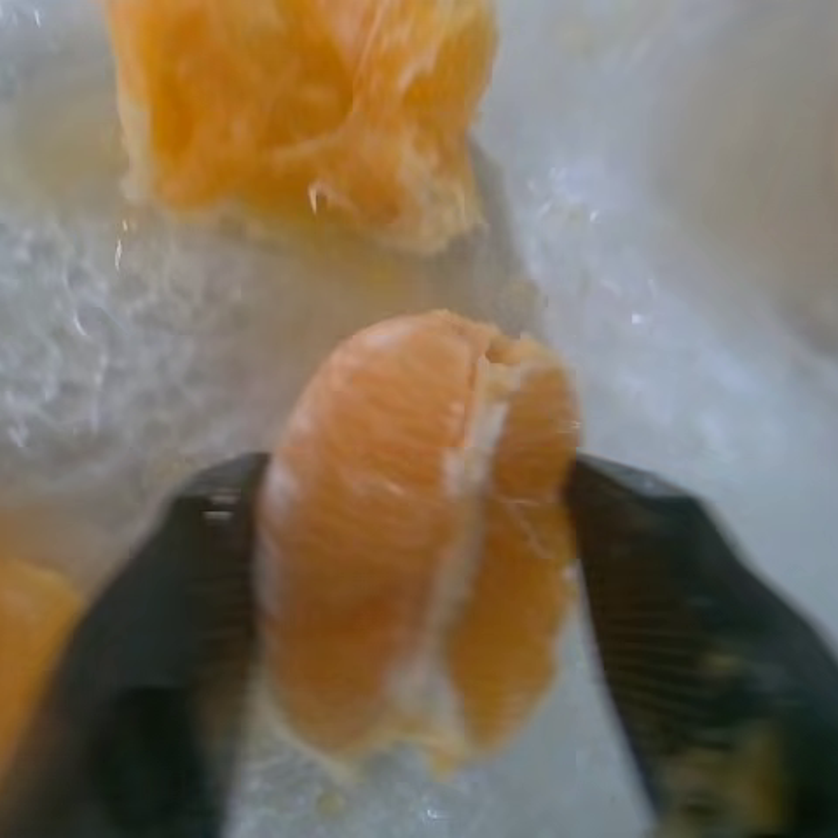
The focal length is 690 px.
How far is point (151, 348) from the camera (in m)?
0.10
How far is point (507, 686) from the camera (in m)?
0.10
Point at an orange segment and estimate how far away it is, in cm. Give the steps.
Location: (288, 109)
Edge pixels: (123, 125), (468, 125)
Apparent span = 468 − 123 = 345 px
True span ≈ 4.4 cm
Distance = focal length × true span / apparent span = 690 × 4.4 / 345 = 8.8 cm
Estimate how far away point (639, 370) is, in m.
0.12
